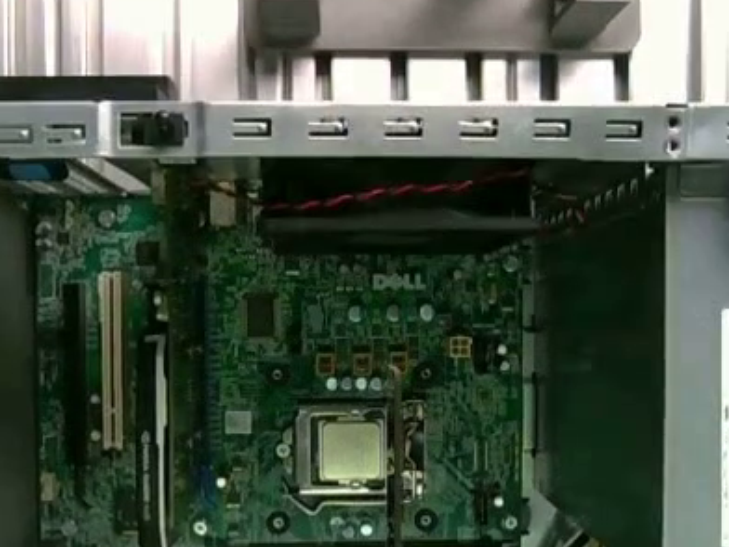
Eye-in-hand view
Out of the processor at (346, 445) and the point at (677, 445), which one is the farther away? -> processor at (346, 445)
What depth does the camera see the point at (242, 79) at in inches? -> 15.4
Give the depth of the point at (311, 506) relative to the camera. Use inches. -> 14.3
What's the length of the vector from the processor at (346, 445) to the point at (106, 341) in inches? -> 5.0
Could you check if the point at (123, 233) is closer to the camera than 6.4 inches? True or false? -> false
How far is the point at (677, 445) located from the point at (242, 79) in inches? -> 10.8
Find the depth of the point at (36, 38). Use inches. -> 15.3
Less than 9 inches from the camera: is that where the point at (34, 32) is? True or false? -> false
